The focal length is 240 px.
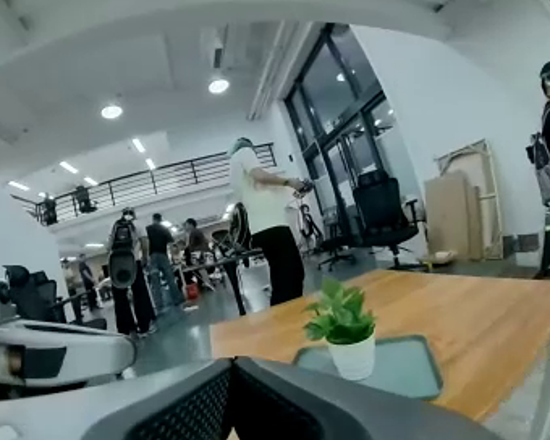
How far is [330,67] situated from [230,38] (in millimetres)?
2223

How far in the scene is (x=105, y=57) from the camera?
3819mm

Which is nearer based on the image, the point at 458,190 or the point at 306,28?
the point at 458,190

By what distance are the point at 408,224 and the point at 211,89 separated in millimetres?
5831

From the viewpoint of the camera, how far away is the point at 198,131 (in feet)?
22.470

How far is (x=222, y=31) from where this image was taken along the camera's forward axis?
4390 millimetres

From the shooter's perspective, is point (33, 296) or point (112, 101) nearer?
point (33, 296)

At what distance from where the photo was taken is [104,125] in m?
5.578

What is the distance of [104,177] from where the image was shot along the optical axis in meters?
6.028

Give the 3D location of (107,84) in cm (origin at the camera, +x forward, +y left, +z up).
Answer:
(453.2, 375.7, 325.9)

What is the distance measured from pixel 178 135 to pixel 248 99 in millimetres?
2333

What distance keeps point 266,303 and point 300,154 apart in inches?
182.36

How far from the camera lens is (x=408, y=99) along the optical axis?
3.032 metres

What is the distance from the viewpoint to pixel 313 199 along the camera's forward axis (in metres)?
6.396

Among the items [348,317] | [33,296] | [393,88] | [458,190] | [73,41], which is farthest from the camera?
[393,88]

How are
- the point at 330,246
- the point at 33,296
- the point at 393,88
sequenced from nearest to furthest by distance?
the point at 33,296, the point at 393,88, the point at 330,246

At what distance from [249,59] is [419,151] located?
15.154 ft

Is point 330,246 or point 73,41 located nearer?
point 73,41

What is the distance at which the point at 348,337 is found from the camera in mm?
470

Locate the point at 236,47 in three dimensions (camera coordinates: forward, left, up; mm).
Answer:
(5000, 759, 3978)

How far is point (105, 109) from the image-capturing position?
4998 mm

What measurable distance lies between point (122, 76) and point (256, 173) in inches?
203.92

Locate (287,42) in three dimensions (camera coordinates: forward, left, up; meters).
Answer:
(4.871, -0.365, 3.921)
